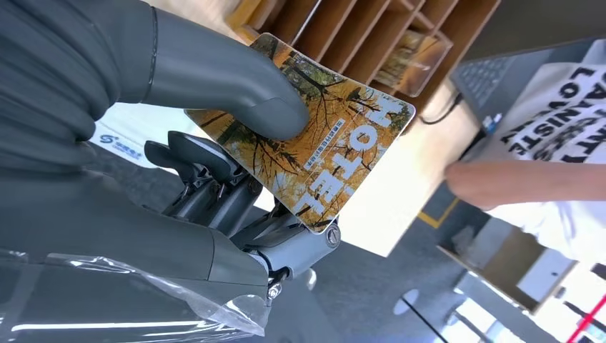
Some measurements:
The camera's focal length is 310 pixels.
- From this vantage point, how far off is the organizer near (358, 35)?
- approximately 0.254 m
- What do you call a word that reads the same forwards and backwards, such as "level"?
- A word that reads the same in both directions is called a palindrome.
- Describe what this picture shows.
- A dark robotic hand holds a hotel card with an autumn tree design near a light tabletop and a wooden organizer, while a person in a white shirt with black lettering is at the right.
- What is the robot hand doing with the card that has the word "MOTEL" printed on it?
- It's holding it, but the card says "HOTEL".
